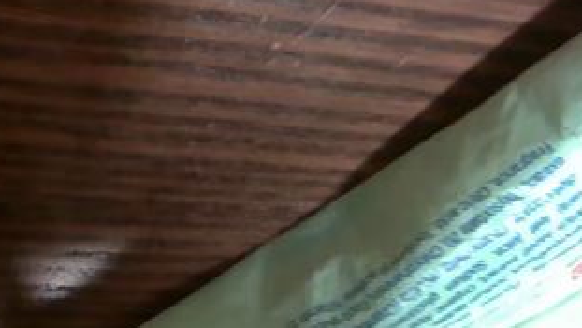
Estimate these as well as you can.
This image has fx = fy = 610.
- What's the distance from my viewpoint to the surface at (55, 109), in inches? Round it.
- It's 3 inches away.
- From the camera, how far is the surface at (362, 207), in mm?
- Estimated at 96 millimetres.
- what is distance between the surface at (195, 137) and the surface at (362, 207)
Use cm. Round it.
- About 3 centimetres, straight-line.
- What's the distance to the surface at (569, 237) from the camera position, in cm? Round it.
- Close to 9 centimetres.
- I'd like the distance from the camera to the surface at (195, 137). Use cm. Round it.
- Depth: 9 centimetres.
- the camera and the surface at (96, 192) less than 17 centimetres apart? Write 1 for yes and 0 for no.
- 1
